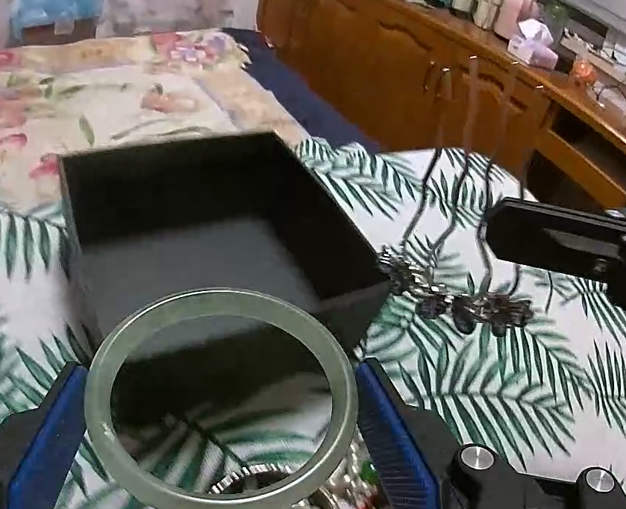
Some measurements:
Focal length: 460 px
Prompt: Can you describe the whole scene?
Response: A gripper with blue pads holds a pale green ring in front of an open black box on a leaf-print cloth. A dark metal hair comb-like piece with long prongs is on the right, held up near another black gripper part. Behind them are a floral cloth and a brown wooden cabinet with small items on top.

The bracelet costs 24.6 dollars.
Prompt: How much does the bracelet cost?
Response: The bracelet costs 24.6 dollars.

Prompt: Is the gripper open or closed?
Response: The gripper's jaws are apart, with a pale green ring between them.

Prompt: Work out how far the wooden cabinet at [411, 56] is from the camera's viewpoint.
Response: 1.426 meters

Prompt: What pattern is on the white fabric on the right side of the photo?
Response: Green fern-like leaves

